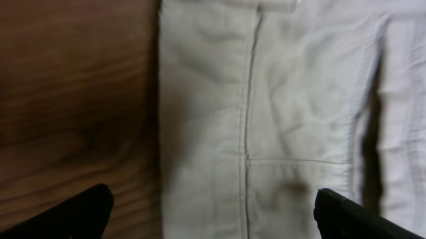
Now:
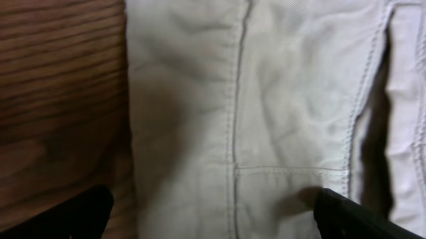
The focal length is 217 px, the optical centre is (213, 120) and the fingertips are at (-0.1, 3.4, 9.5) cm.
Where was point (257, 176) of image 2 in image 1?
[265, 167]
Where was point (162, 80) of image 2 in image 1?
[184, 83]
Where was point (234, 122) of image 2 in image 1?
[246, 118]
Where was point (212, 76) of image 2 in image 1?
[228, 78]
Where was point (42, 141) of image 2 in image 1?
[82, 133]
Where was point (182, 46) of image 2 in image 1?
[203, 53]
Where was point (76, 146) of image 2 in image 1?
[110, 137]
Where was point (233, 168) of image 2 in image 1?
[245, 159]
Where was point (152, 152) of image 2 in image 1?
[174, 143]
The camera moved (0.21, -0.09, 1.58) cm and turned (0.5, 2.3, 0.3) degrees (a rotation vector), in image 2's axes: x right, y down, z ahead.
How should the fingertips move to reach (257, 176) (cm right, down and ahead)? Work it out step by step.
In image 1: (265, 167)
Lens distortion: small
Corrected for the turn = (265, 167) rotated by (-0.5, -2.3, -0.3) degrees = (256, 168)
Shift in y = 168 - 176 = -8 px, too small to triangulate
Estimated depth ≈ 10.2 cm
Right of the camera = (x - centre x) * depth / focal length = (257 - 213) * 10.2 / 217 = 2.1 cm
Down from the camera = (y - centre y) * depth / focal length = (176 - 120) * 10.2 / 217 = 2.6 cm
Offset = (right, down, depth) - fingertips = (2.1, 2.6, 10.2) - (-0.1, 3.4, 9.5) = (2.2, -0.8, 0.7) cm
Would the fingertips close on that exact spot? maybe
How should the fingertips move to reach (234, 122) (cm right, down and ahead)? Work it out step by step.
In image 1: (246, 118)
Lens distortion: small
Corrected for the turn = (246, 118) rotated by (-0.5, -2.3, -0.3) degrees = (237, 120)
Shift in x = 237 - 234 = 3 px, too small to triangulate
Estimated depth ≈ 10.0 cm
Right of the camera = (x - centre x) * depth / focal length = (234 - 213) * 10.0 / 217 = 1.0 cm
Down from the camera = (y - centre y) * depth / focal length = (122 - 120) * 10.0 / 217 = 0.1 cm
Offset = (right, down, depth) - fingertips = (1.0, 0.1, 10.0) - (-0.1, 3.4, 9.5) = (1.1, -3.3, 0.5) cm
Would the fingertips close on that exact spot? no
